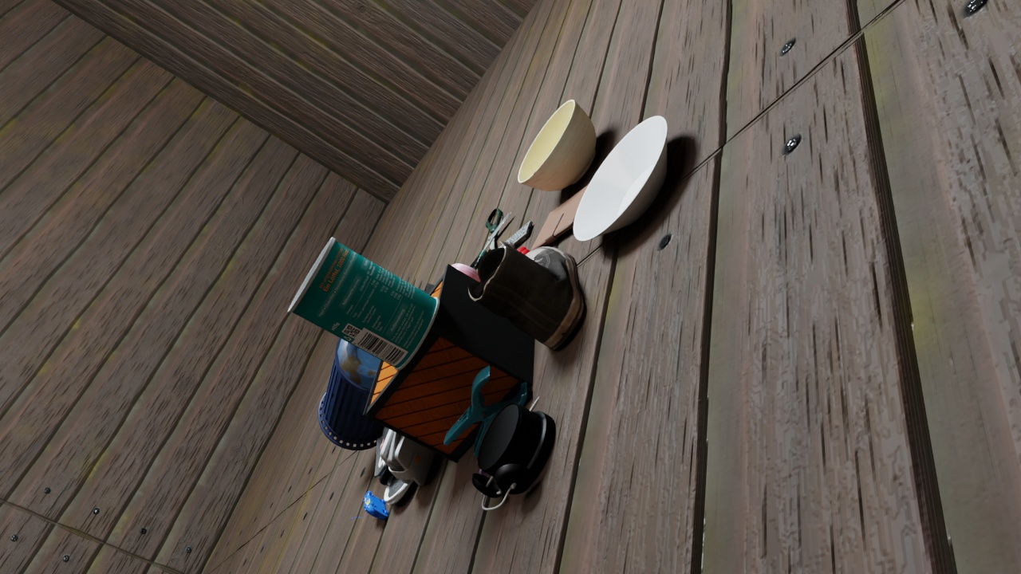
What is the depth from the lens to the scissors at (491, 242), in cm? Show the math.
Edges: (502, 211), (472, 268)
Actual size across the view ≈ 12.7 cm
Size in pixels = √((502 - 472)² + (268 - 211)²) = 64 px
Focal length ≈ 730 px
Distance from the camera = focal length · actual size / size in pixels = 730 · 12.7 / 64 = 144.9 cm
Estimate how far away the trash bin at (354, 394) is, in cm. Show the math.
Edges: (370, 354), (341, 448)
Actual size across the view ≈ 16.6 cm
Size in pixels = √((370 - 341)² + (448 - 354)²) = 98 px
Distance from the camera = focal length · actual size / size in pixels = 730 · 16.6 / 98 = 123.7 cm
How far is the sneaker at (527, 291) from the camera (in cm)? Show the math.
Edges: (483, 255), (584, 320)
Actual size across the view ≈ 15.3 cm
Size in pixels = √((584 - 483)² + (320 - 255)²) = 120 px
Distance from the camera = focal length · actual size / size in pixels = 730 · 15.3 / 120 = 93.1 cm
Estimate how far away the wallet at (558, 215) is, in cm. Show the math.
Edges: (585, 187), (531, 250)
Actual size across the view ≈ 12.3 cm
Size in pixels = √((585 - 531)² + (250 - 187)²) = 83 px
Distance from the camera = focal length · actual size / size in pixels = 730 · 12.3 / 83 = 108.2 cm
